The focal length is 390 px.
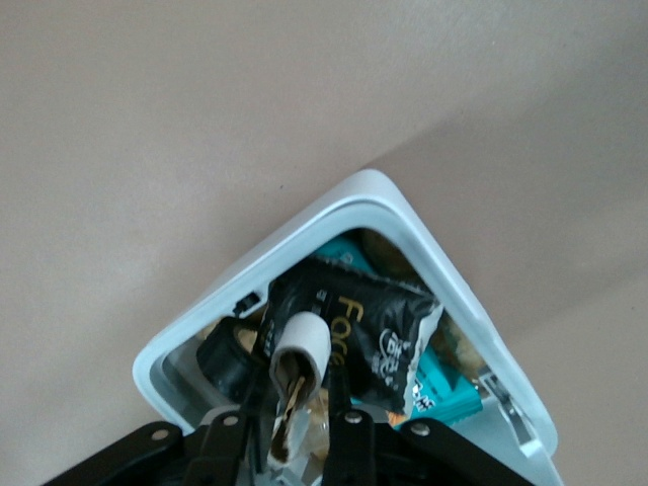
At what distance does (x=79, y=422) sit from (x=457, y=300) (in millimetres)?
379

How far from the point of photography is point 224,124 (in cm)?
25.5

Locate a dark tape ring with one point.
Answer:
(226,357)

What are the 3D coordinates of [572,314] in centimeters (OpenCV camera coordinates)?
(17.1, 4.8, 26.9)

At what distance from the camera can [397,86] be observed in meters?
0.235

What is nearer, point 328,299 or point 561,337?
point 328,299

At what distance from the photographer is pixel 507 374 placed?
0.158 m

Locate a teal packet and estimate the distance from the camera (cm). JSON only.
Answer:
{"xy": [447, 391], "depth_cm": 18.3}

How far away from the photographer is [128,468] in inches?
3.77

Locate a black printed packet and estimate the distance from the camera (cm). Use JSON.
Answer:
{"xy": [376, 324], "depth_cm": 15.3}

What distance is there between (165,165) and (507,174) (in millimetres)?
226

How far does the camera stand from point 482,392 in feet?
0.596

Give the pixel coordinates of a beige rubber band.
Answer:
(289,412)

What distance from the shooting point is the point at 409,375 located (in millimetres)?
153

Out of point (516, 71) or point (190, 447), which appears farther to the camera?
point (516, 71)

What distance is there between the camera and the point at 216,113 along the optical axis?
0.253 meters

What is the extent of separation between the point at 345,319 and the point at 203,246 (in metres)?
0.164

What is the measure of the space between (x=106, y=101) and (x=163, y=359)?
18.3 centimetres

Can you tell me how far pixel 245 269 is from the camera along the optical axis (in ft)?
0.506

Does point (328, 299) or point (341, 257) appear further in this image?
point (341, 257)

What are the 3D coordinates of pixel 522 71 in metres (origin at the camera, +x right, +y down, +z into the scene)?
(0.114, -0.100, 0.225)
